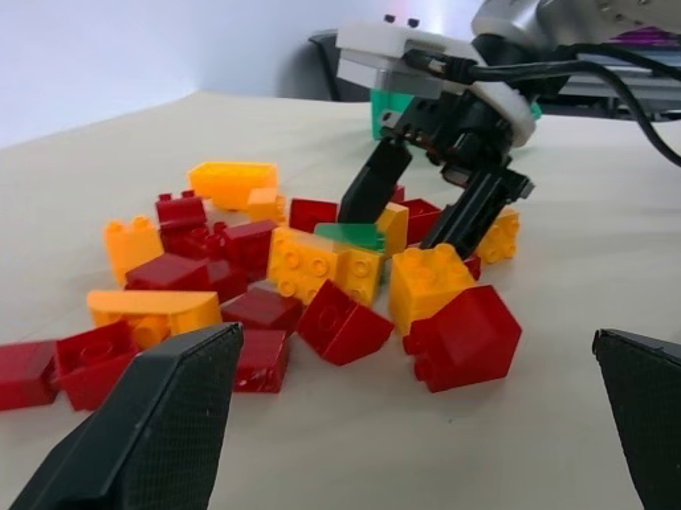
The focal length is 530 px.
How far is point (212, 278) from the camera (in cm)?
28.8
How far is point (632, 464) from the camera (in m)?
0.093
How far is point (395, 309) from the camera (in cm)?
27.2
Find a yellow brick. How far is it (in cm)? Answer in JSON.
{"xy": [428, 277], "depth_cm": 25.3}
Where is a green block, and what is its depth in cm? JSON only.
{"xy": [363, 236], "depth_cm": 30.4}
